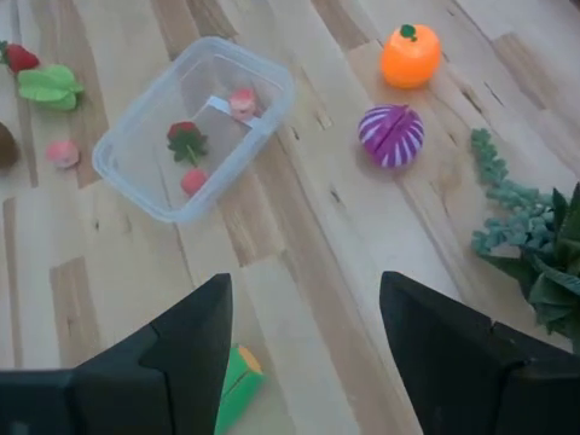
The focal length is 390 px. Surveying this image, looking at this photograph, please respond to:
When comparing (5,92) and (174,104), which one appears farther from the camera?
(5,92)

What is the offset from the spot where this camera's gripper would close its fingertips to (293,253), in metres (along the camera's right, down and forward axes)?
(-0.003, 0.012, 0.232)

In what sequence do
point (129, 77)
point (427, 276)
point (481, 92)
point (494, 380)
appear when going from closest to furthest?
point (494, 380), point (427, 276), point (481, 92), point (129, 77)

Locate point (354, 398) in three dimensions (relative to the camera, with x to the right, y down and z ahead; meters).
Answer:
(0.048, 0.135, 0.294)

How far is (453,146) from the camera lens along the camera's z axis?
1.181 feet

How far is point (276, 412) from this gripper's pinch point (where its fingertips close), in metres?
0.227

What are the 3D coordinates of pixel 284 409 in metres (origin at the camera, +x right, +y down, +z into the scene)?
(-0.005, 0.145, 0.296)

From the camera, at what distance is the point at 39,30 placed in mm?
499

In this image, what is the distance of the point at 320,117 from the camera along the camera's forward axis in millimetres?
390

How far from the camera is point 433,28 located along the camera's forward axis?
0.413 m

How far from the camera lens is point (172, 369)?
60 mm

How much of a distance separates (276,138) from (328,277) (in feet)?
0.484

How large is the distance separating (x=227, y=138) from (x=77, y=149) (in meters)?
0.163

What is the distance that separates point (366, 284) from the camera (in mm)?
324

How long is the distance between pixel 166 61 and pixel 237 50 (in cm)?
12.2

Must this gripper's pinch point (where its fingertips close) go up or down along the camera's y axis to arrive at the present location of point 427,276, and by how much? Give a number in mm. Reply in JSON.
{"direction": "down", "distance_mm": 28}

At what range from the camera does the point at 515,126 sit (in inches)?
14.15

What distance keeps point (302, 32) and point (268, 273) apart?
0.273 meters

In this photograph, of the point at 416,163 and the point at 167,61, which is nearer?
the point at 416,163

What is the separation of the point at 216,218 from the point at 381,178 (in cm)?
15.4

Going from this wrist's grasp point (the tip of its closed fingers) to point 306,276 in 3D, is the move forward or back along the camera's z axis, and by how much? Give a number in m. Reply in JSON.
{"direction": "forward", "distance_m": 0.223}

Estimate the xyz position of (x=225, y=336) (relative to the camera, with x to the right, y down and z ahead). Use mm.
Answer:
(-15, 28, 92)

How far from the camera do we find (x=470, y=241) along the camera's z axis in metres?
0.324

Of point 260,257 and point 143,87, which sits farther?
point 143,87

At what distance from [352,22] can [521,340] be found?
43.1cm

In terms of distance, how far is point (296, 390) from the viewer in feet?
0.984

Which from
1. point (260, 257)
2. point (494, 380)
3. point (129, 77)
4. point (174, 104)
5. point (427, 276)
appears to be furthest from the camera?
point (129, 77)
